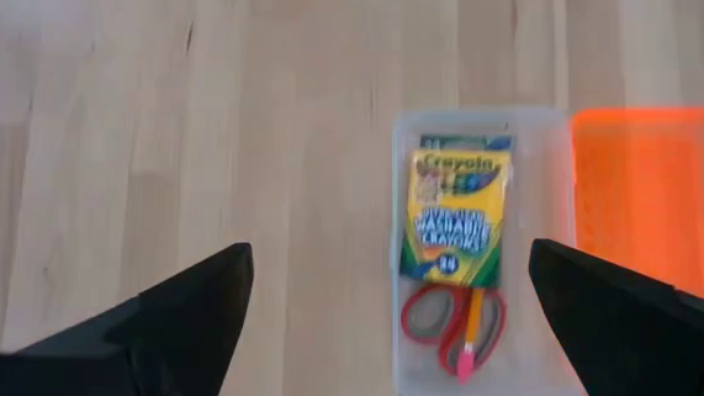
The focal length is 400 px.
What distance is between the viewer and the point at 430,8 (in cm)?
35.1

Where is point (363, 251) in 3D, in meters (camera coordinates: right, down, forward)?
(0.009, 0.043, 0.329)

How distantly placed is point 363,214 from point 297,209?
5.5 centimetres

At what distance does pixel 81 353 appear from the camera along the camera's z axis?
2.03 inches

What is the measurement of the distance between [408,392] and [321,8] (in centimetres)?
33.2

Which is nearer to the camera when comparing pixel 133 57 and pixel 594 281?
pixel 594 281

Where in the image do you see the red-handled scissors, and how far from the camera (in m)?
(442, 323), 0.311 m

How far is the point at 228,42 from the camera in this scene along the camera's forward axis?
1.173 feet

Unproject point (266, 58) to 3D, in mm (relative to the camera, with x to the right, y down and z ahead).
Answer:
(-75, -123, 354)

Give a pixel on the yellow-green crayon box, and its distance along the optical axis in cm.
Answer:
(461, 212), 28.4 cm

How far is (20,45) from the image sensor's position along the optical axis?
0.368m

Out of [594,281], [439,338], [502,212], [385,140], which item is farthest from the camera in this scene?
[385,140]

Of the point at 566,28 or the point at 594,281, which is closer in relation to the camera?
the point at 594,281

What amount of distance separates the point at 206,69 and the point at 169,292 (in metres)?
0.325

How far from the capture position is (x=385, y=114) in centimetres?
34.2

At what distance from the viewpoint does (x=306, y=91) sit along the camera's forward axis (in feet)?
1.142

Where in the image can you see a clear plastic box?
(539, 194)

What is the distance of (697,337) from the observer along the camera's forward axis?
61 millimetres

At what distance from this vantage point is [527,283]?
315mm

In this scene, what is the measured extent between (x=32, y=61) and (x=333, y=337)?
1.205 ft
